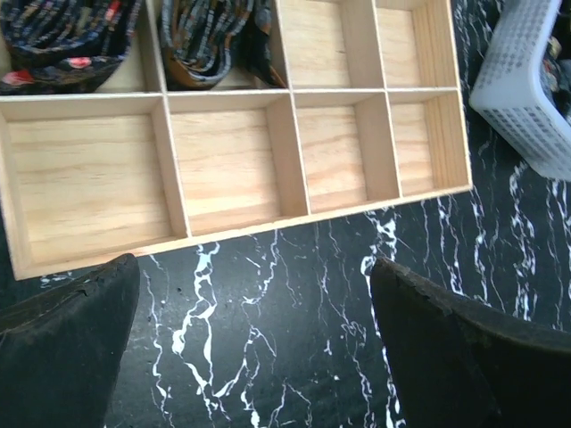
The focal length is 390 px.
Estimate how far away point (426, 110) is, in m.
0.459
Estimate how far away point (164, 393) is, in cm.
32.8
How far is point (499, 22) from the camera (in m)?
0.514
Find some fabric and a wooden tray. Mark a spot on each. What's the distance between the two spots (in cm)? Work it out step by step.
Fabric: at (68, 49), depth ~ 23.9 cm
Wooden tray: at (144, 169), depth ~ 31.8 cm
Offset in the image plane ~ 7.0 cm
Depth offset = 31.8 - 23.9 = 7.9 cm
Distance = sqrt(offset in the image plane**2 + depth offset**2) = sqrt(7.0**2 + 7.9**2) = 10.6 cm
